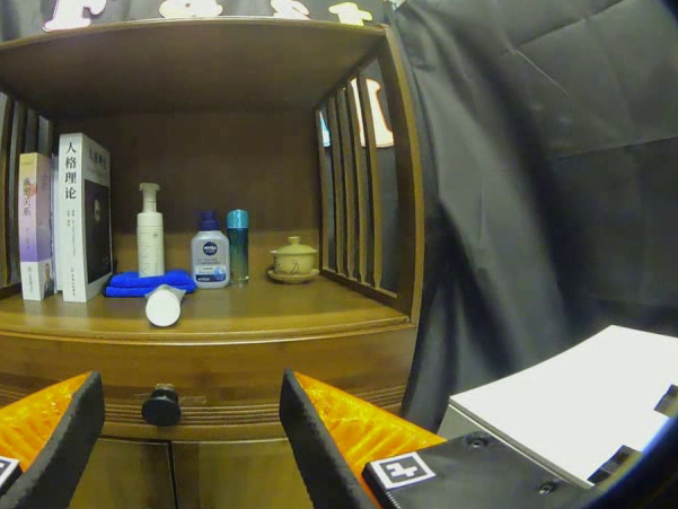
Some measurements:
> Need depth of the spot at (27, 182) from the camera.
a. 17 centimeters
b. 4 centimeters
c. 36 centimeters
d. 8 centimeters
c
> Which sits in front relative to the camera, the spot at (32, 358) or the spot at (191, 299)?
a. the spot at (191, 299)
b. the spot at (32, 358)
b
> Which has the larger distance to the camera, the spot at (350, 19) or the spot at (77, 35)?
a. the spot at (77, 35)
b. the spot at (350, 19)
b
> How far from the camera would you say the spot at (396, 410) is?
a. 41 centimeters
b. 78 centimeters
a
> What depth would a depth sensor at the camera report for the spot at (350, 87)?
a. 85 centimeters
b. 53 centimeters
b
